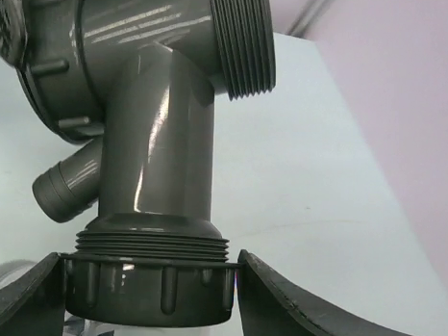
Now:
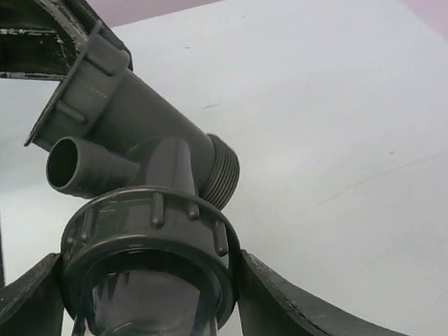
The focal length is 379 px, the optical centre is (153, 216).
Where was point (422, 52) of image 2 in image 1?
[344, 133]
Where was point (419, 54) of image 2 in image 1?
[341, 133]
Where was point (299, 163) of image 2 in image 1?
[236, 192]
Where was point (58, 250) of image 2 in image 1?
out of view
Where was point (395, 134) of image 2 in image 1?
[314, 193]
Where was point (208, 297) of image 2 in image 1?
moved
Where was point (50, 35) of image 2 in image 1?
moved
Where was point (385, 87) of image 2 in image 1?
[314, 150]
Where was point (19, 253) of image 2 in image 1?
out of view
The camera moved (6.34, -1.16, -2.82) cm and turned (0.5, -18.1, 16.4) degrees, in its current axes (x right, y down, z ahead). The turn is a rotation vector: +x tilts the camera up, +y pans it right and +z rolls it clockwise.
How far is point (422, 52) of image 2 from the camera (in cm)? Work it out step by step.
In image 1: (344, 133)
Lens distortion: too large to triangulate
Depth by eye ≈ 56.4 cm
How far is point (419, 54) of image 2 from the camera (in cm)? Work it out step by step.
In image 1: (341, 133)
Lens distortion: too large to triangulate
Depth by eye ≈ 56.2 cm
